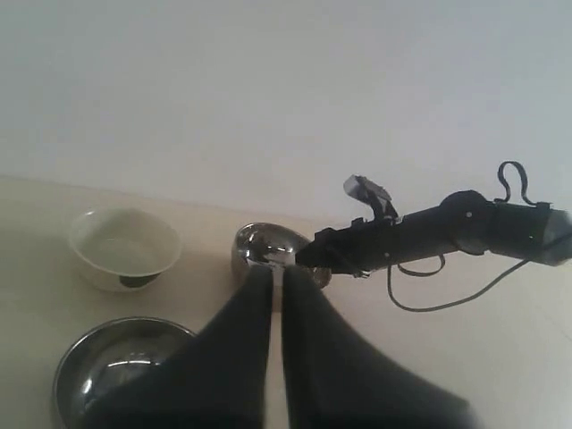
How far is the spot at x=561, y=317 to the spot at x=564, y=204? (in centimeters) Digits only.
25.9
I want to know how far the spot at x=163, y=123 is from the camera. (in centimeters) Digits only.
63.6
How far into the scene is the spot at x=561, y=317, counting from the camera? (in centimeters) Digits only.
88.8
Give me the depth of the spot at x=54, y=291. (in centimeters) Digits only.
48.2
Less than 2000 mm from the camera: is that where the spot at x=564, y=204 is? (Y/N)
Y.
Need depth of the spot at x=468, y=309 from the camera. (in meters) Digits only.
0.778
